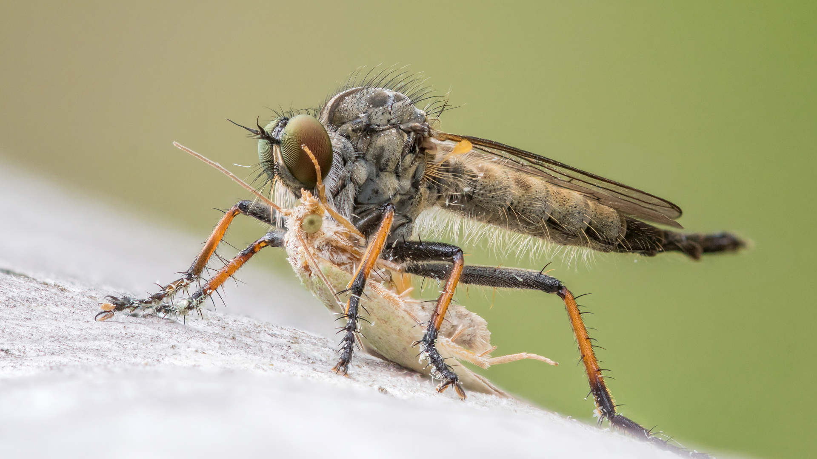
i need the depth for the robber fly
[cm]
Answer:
About 2.4 cm.
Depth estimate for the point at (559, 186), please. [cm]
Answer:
About 2.4 cm.
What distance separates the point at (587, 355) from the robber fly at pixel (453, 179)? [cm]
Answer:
About 0.7 cm.
